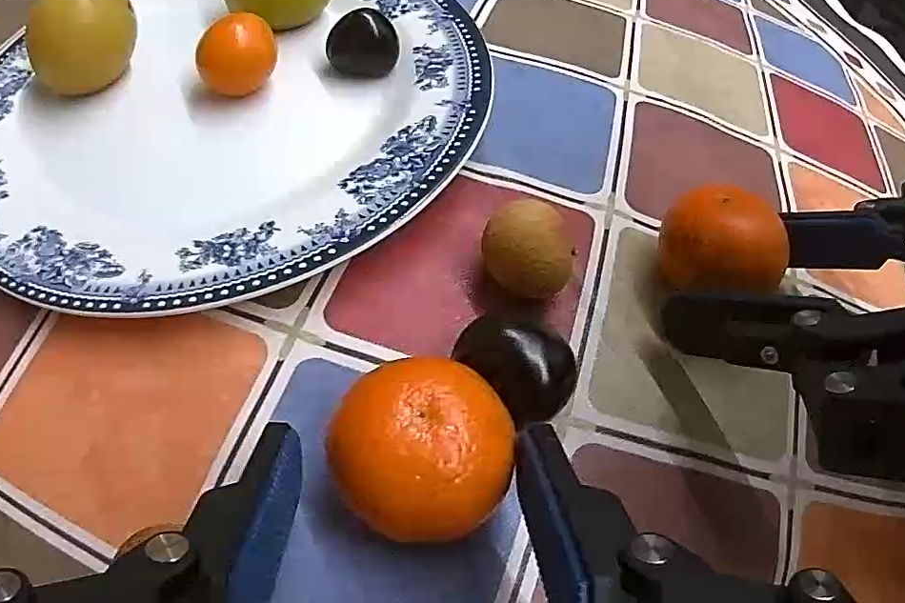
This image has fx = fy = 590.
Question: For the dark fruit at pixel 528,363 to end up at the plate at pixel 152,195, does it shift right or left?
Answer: Left.

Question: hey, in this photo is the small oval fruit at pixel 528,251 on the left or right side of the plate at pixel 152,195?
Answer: Right.

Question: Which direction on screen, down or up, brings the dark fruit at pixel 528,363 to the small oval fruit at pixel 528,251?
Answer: Up.

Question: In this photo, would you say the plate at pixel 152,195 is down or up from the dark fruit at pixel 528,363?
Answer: Up.

